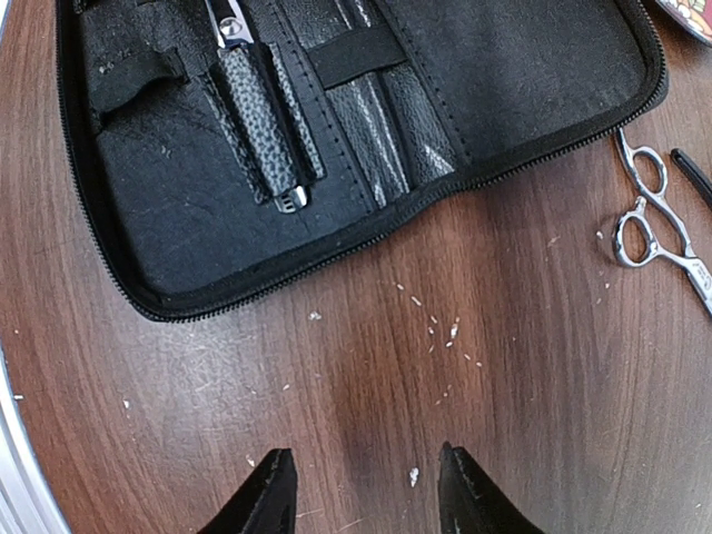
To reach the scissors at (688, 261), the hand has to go right.
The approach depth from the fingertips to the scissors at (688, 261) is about six centimetres.
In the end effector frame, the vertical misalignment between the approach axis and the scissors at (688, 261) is three centimetres up.
